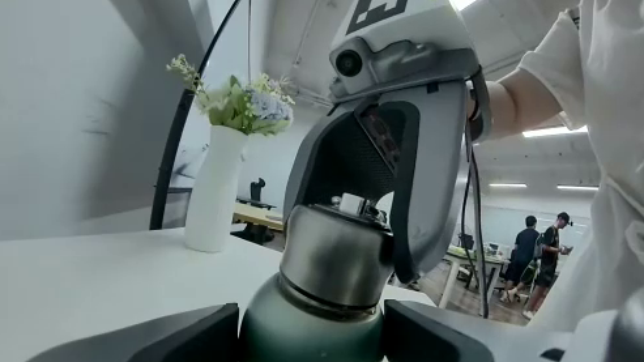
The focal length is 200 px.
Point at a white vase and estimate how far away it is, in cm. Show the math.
Pixel: (214, 191)
Edge pixels: (193, 185), (236, 193)
Size in pixels = √((236 − 193)² + (193 − 185)²) = 44 px
Real size ≈ 8.3 cm
Distance = focal length × real size ÷ size in pixels = 200 × 8.3 ÷ 44 = 37.7 cm
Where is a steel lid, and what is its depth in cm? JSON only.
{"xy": [335, 258], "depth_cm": 7.8}
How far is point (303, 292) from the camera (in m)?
0.081
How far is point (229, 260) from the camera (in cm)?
34.3
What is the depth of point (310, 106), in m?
4.326
